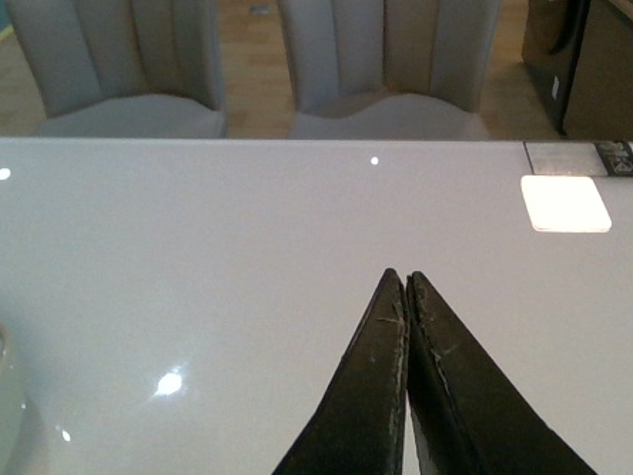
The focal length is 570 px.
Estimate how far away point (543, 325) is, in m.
0.525
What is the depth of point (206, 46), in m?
1.264
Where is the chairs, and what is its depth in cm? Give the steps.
Pixel: (392, 13)
Edge pixels: (280, 11), (498, 11)
Apparent span = 498 - 280 = 218 px
Physical span ≈ 43.5 cm
Depth = focal length × physical span / apparent span = 570 × 43.5 / 218 = 113.7 cm
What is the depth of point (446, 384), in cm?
7.2
